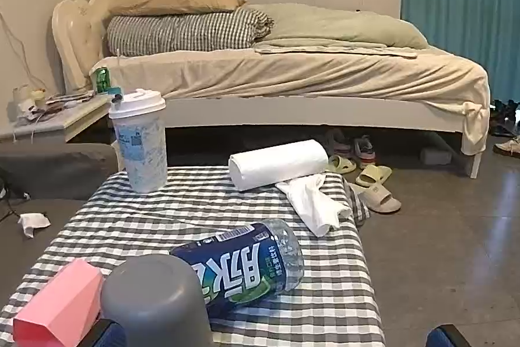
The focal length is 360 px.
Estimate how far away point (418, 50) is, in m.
1.90
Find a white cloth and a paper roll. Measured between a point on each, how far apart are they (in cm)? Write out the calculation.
White cloth: at (318, 210), depth ≈ 43.0 cm
Paper roll: at (253, 168), depth ≈ 50.9 cm
Gap in the image plane ≈ 10.3 cm
Depth gap = 50.9 − 43.0 = 7.9 cm
Distance = √(gap in the image plane² + depth gap²) = √(10.3² + 7.9²) = 13.0 cm
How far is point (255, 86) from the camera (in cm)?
155.3
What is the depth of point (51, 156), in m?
0.90
